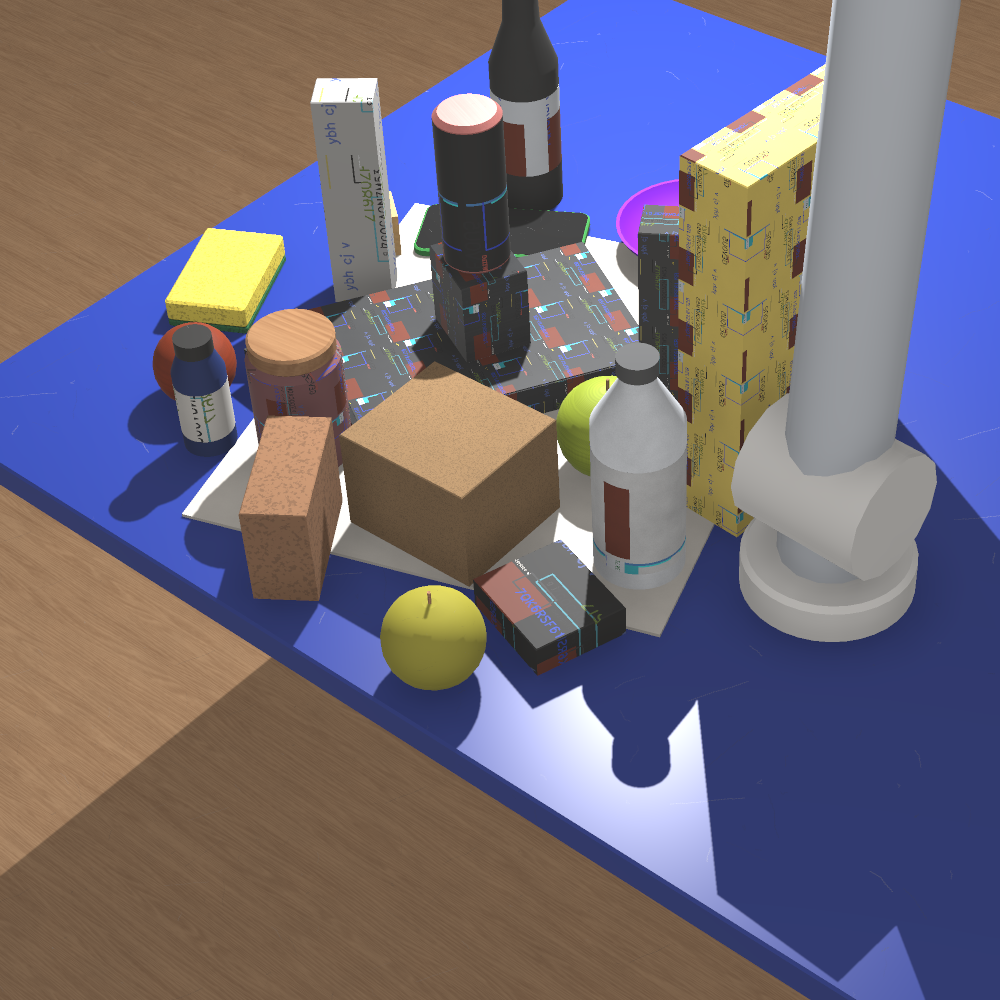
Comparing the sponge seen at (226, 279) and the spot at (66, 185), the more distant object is the spot at (66, 185).
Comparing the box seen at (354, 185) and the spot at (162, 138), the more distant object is the spot at (162, 138).
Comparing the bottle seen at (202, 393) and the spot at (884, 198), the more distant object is the bottle seen at (202, 393).
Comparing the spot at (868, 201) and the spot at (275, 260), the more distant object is the spot at (275, 260).
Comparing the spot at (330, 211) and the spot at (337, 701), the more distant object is the spot at (337, 701).
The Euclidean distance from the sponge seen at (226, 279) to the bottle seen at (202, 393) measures 0.20 m.
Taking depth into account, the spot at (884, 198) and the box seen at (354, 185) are 0.57 m apart.
